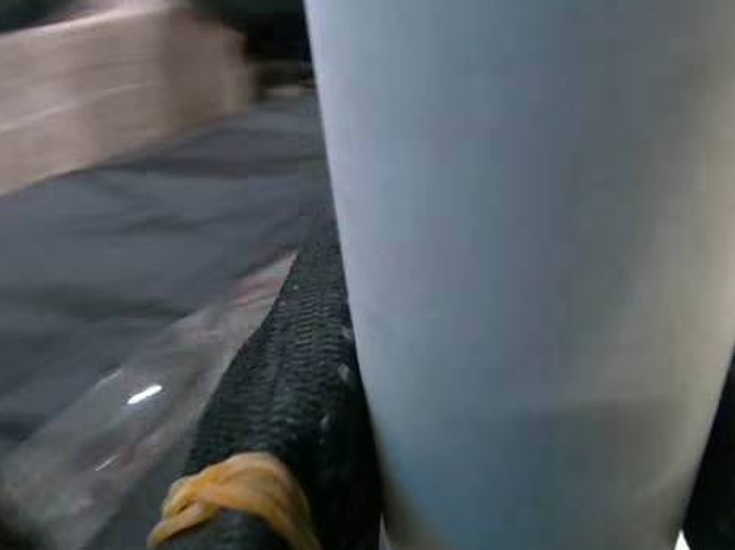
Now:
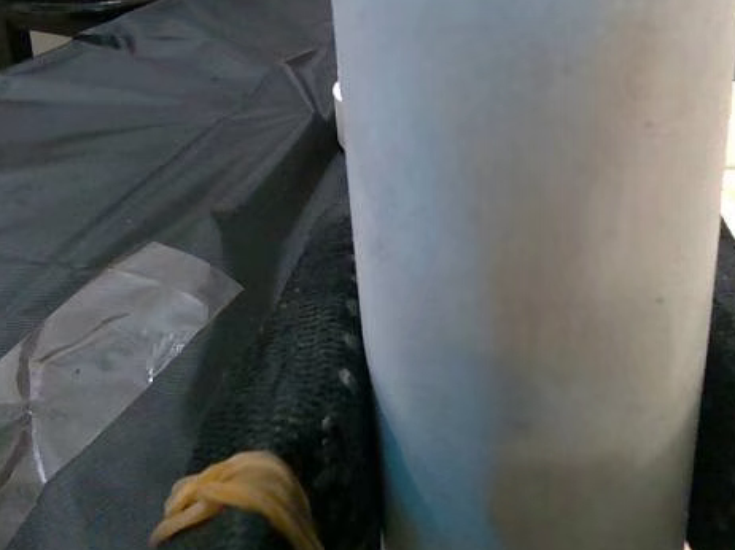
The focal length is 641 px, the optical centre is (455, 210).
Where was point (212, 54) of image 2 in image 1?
hidden
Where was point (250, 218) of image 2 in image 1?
hidden
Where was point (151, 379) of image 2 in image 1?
hidden
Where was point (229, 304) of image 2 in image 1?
hidden
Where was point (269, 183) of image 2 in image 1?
hidden
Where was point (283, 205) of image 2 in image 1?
hidden
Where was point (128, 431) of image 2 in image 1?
hidden
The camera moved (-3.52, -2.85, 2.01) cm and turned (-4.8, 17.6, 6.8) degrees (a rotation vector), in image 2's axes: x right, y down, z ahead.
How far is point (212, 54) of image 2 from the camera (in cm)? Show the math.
In image 1: hidden, so can't triangulate
Estimated depth ≈ 42.3 cm
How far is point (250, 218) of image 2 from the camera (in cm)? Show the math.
In image 1: hidden, so can't triangulate
Estimated depth ≈ 28.2 cm
